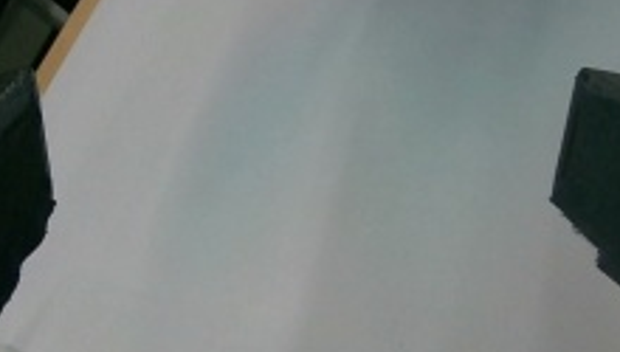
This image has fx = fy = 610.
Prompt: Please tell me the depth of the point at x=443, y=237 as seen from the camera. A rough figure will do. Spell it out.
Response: twenty-one centimetres

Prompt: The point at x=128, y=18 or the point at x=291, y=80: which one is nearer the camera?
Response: the point at x=291, y=80

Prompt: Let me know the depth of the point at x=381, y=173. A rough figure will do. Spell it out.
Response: twenty-four centimetres

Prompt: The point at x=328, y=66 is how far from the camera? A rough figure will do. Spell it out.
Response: twenty-nine centimetres

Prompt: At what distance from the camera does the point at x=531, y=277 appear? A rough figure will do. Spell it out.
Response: nineteen centimetres

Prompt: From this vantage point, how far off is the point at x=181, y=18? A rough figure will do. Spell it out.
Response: forty centimetres

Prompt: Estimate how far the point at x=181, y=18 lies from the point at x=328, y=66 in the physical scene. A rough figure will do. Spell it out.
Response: sixteen centimetres

